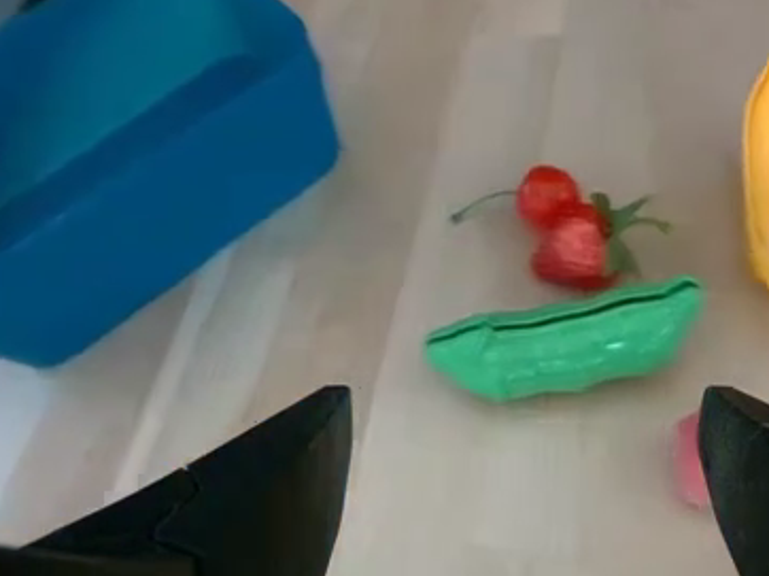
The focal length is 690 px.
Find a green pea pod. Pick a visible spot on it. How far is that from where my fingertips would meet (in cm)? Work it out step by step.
Where the fingertips would meet: at (531, 423), depth: about 11.0 cm
Green pea pod: at (561, 347), depth: about 22.3 cm
Ahead = object depth - fingertip depth = 22.3 - 11.0 = 11.3 cm
Right of the fingertips: about 2.0 cm
Down from the fingertips: about -0.5 cm
Total distance = sqrt(ahead^2 + right^2 + down^2) = sqrt(11.3^2 + 2.0^2 + (-0.5)^2) = 11.5 cm
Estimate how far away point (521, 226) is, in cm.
27.8
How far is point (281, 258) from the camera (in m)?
0.29
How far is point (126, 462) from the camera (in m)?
0.25
